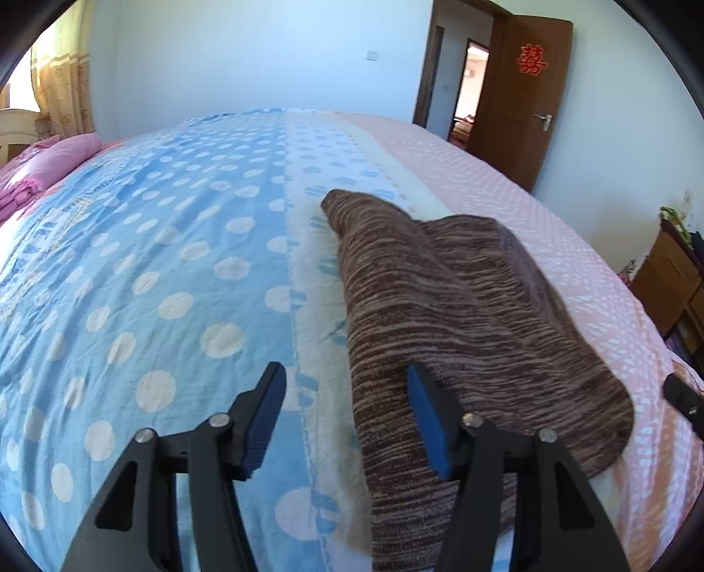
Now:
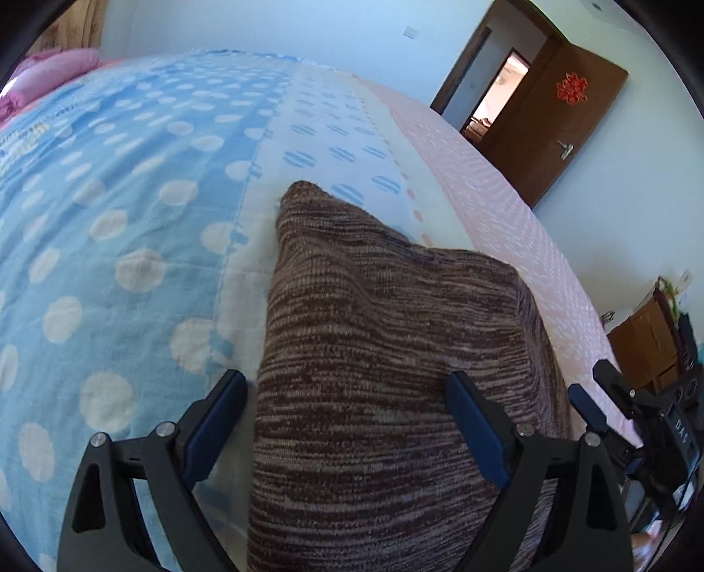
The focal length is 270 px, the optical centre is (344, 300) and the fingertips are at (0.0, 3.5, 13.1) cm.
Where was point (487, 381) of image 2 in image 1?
[485, 290]
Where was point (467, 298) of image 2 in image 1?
[456, 244]
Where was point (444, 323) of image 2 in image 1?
[440, 262]
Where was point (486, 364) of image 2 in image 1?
[482, 279]
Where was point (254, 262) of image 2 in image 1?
[307, 253]
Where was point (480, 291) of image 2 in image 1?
[467, 238]
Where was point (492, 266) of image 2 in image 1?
[474, 220]
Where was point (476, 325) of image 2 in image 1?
[467, 259]
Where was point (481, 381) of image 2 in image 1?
[480, 291]
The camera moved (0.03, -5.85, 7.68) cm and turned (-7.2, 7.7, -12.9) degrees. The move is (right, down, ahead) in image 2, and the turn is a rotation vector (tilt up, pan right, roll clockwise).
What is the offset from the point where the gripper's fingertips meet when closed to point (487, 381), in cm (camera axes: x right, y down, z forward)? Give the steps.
Match in image 1: (485, 290)
Lens distortion: too large to triangulate
Estimated depth ≈ 12.0 cm
Right of the camera ≈ 7.4 cm
Down from the camera ≈ 4.2 cm
Offset = (right, down, depth) - fingertips = (7.4, 4.2, 12.0) - (0.0, 3.5, 13.1) = (7.4, 0.7, -1.1) cm
Would the fingertips close on that exact spot? no
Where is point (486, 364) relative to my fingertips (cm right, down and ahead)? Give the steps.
Match in image 1: (482, 279)
Lens distortion: too large to triangulate
Estimated depth ≈ 12.5 cm
Right of the camera ≈ 7.5 cm
Down from the camera ≈ 3.4 cm
Offset = (right, down, depth) - fingertips = (7.5, 3.4, 12.5) - (0.0, 3.5, 13.1) = (7.5, -0.1, -0.6) cm
Would the fingertips close on that exact spot? no
